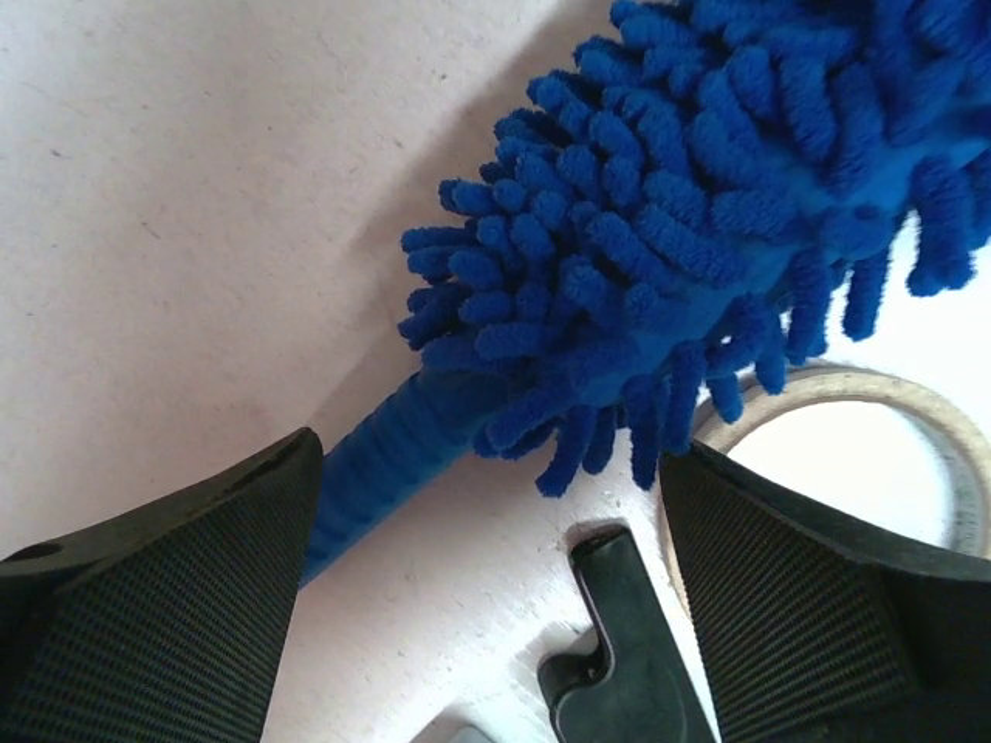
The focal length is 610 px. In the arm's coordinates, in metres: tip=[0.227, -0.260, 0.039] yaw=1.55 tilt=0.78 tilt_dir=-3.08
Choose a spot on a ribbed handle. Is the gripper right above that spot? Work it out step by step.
Ribbed handle: at (421, 429)
Spot straight below the gripper: (488, 443)
Error right in the picture ≈ -0.015 m
Error up in the picture ≈ 0.006 m
Picture right, in the arm's axes = (cos(yaw), sin(yaw)) = (cos(1.55), sin(1.55)) = (0.021, 1.000)
Picture up, in the arm's axes = (-sin(yaw), cos(yaw)) = (-1.000, 0.021)
Move = error right × picture right + error up × picture up = -0.015 × (0.021, 1.000) + 0.006 × (-1.000, 0.021) = (-0.006, -0.015) m
Goal = tip + move = (0.227, -0.260) + (-0.006, -0.015) = (0.221, -0.275) m
Distance to move = √((-0.006)² + (-0.015)²) = 0.016 m
Lined up (within 0.02 m)? 0.016 < 0.02, so yes
